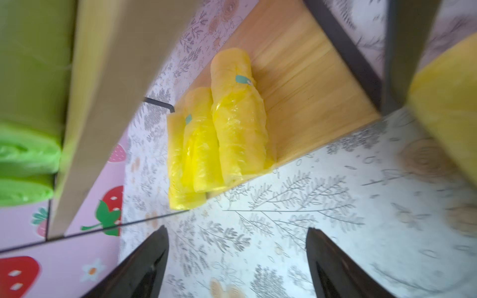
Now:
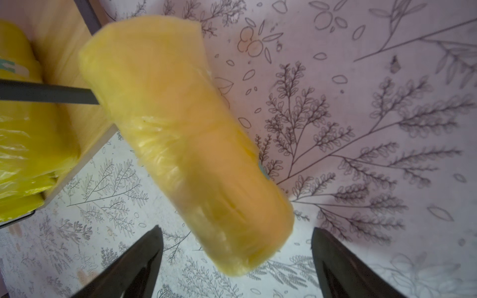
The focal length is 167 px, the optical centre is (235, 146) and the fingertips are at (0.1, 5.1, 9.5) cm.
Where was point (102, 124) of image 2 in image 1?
[328, 133]
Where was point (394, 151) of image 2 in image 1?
out of view
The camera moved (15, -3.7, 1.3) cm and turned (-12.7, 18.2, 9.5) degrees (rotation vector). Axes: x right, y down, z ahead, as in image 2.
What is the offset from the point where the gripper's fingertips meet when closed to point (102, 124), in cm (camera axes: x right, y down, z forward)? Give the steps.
Match in image 1: (328, 133)
Lens distortion: small
Corrected for the turn = (328, 133) rotated by (12.7, -18.2, -9.5) degrees = (264, 88)
Shift in x = 264 − 102 = 162 px
Pixels from centre = 264 − 235 = 29 px
Depth = (focal length × move right − pixels from centre × move ahead) ÷ shift = (167 × 15 − 29 × 1.3) ÷ 162 = (2505 − 37.7) ÷ 162 = 2467.3 ÷ 162 = 15.2 cm
Right of the camera = (x − centre x) × depth ÷ focal length = (102 − 235) × 15.2 ÷ 167 = -12.1 cm
Down from the camera = (y − centre y) × depth ÷ focal length = (124 − 146) × 15.2 ÷ 167 = -2.0 cm
Offset = (right, down, depth) − fingertips = (-12.1, -2.0, 15.2) − (0.1, 5.1, 9.5) = (-12.2, -7.1, 5.7) cm
Is that point where the fingertips would close? no
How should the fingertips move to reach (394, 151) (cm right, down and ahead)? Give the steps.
Match in image 1: out of view, so can't triangulate
Estimated depth ≈ 8.6 cm
Right of the camera = (x − centre x) × depth ÷ focal length = (394 − 235) × 8.6 ÷ 167 = 8.2 cm
Down from the camera = (y − centre y) × depth ÷ focal length = (151 − 146) × 8.6 ÷ 167 = 0.3 cm
Offset = (right, down, depth) − fingertips = (8.2, 0.3, 8.6) − (0.1, 5.1, 9.5) = (8.1, -4.8, -0.9) cm
Is that point where the fingertips would close? no
